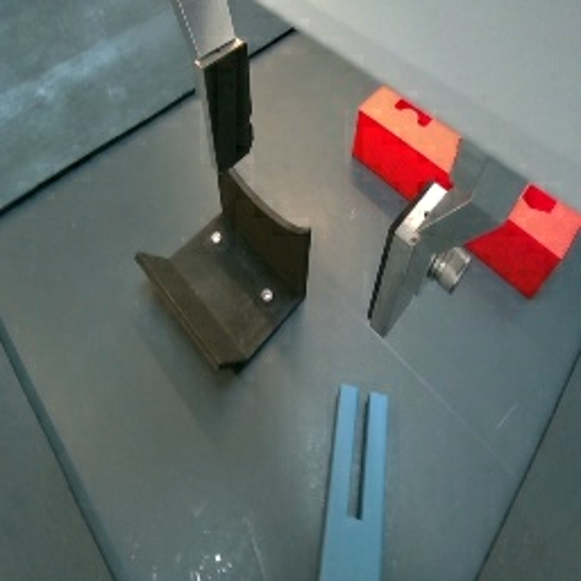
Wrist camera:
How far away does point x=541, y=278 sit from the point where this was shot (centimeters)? Approximately 33.3 centimeters.
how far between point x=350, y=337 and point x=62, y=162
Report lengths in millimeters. Approximately 363 millimeters.
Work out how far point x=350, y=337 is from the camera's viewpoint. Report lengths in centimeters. About 33.0 centimeters from the camera.
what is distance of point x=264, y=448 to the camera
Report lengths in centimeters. The depth is 28.4 centimeters.
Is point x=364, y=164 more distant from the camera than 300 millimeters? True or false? true
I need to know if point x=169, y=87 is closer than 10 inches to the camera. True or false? false
